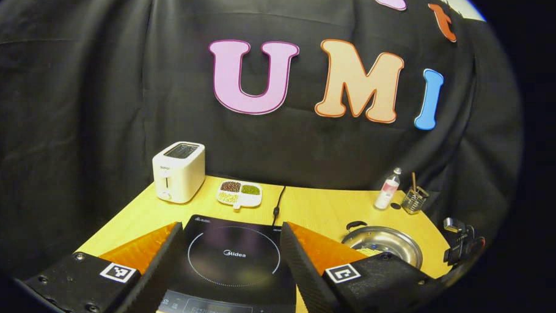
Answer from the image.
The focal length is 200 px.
**closest to cam between the surface at x=345, y=35 and the surface at x=142, y=173?**
The surface at x=345, y=35.

**Which is further into the scene, the surface at x=269, y=5 or the surface at x=130, y=254?**
The surface at x=269, y=5.

**Need the farther of the surface at x=121, y=10 and the surface at x=116, y=213 from the camera.**
The surface at x=116, y=213.

**Kindly provide the distance between the surface at x=256, y=128 and the surface at x=116, y=213. (in inches)**
29.4 inches.

